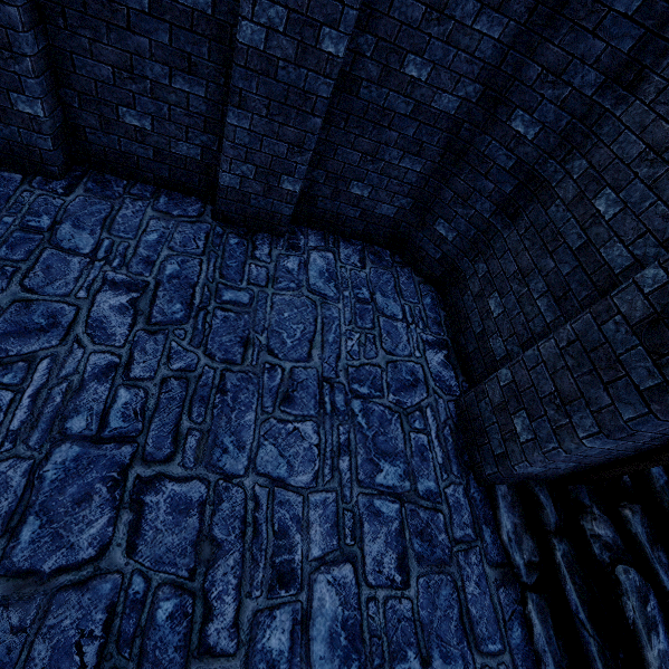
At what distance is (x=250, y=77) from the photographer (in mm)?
3448

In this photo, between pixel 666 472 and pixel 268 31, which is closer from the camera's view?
pixel 268 31

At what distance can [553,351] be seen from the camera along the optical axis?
129 inches

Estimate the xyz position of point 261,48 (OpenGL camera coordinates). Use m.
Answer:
(-0.68, 2.66, -3.27)

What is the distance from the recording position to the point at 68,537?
8.09 ft

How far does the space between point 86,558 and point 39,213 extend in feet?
11.6

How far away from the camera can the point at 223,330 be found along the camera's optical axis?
3.85m

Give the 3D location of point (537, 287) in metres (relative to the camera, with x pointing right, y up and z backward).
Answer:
(2.20, 0.51, -3.92)

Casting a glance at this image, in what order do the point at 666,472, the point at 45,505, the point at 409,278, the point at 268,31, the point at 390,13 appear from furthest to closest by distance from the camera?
1. the point at 409,278
2. the point at 666,472
3. the point at 390,13
4. the point at 268,31
5. the point at 45,505

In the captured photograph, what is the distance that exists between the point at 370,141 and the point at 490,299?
2.49 m

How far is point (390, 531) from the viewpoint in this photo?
3296 mm

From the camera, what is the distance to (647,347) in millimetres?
2551

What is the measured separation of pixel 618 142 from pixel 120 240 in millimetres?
5181

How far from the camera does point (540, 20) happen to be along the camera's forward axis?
11.5ft

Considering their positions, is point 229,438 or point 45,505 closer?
point 45,505

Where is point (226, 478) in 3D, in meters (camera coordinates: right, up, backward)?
(-0.93, -1.22, -3.04)

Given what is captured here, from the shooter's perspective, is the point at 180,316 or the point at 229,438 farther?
the point at 180,316

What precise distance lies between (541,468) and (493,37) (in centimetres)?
428

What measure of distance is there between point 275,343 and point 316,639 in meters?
2.58

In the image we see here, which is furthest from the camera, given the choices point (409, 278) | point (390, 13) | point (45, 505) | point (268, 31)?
point (409, 278)

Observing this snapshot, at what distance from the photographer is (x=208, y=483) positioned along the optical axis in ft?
9.76

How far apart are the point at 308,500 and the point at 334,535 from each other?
351mm

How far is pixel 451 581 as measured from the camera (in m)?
3.25
